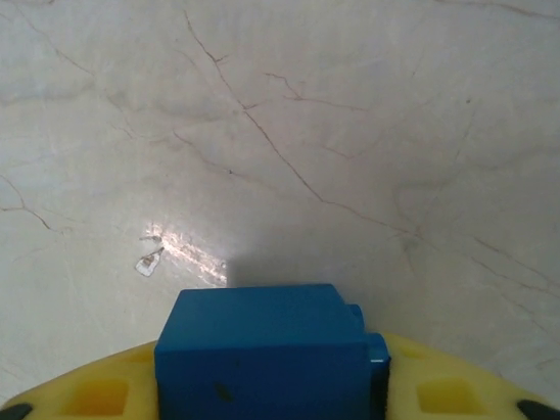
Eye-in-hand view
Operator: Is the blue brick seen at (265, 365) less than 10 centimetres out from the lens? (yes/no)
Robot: Yes
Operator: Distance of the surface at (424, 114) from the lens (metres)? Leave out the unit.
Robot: 0.092
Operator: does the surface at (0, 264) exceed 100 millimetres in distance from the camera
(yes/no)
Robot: Yes
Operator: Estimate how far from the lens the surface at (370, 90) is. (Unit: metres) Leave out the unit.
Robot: 0.094
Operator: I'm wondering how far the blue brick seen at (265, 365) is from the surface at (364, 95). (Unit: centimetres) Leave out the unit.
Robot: 6.3
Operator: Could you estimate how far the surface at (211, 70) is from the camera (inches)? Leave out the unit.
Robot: 4.1
